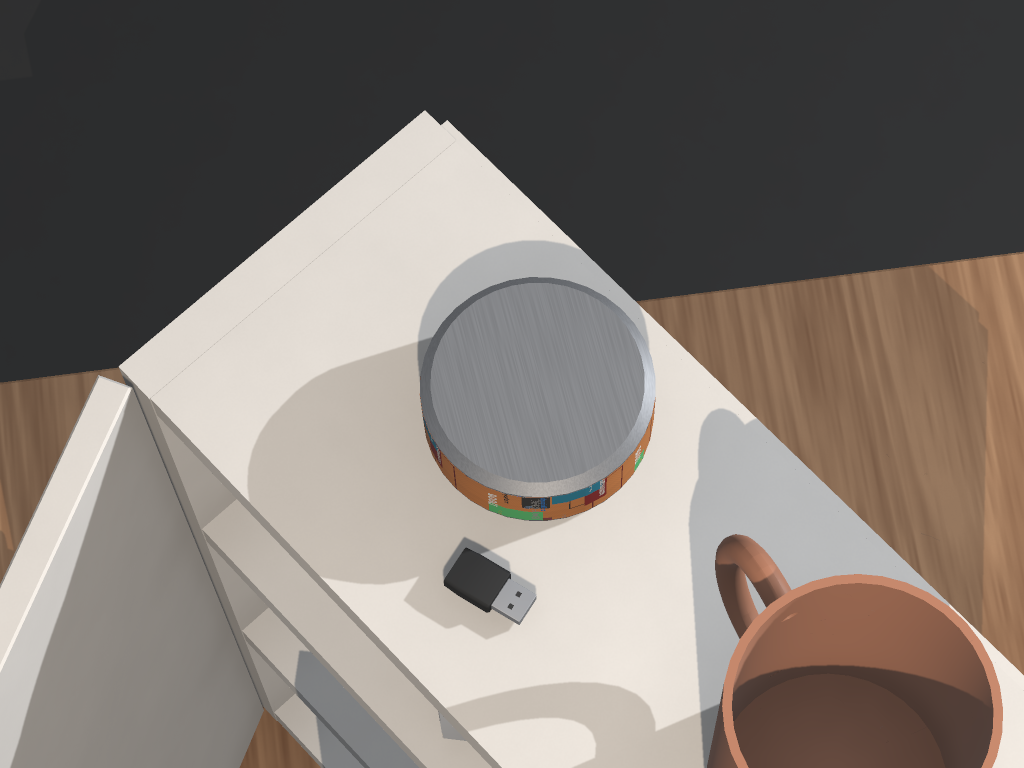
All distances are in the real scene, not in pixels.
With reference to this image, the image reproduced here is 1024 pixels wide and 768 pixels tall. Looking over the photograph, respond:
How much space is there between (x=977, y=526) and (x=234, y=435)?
610mm

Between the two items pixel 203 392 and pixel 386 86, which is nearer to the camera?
pixel 203 392

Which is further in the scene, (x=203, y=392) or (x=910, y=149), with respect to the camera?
(x=910, y=149)

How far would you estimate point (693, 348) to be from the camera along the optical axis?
1551 millimetres

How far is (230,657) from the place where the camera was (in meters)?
1.351

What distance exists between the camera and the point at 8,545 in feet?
4.974

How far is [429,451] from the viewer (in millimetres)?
1016

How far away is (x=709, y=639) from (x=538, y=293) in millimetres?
139

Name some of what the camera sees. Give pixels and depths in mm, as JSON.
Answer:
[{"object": "mug", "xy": [848, 674], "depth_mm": 977}, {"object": "plug", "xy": [488, 586], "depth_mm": 988}]

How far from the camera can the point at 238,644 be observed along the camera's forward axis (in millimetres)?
1364

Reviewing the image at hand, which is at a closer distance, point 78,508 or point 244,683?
point 78,508

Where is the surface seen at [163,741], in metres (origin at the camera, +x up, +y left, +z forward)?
(-0.165, 0.161, 1.274)

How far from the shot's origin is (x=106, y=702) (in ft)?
3.770

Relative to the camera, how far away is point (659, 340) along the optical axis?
103.0 cm

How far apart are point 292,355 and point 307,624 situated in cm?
16.6

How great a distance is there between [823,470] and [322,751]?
31.7cm

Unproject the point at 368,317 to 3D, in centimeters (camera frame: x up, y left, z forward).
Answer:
(2.5, 5.4, 103.6)

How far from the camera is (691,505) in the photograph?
1006 mm
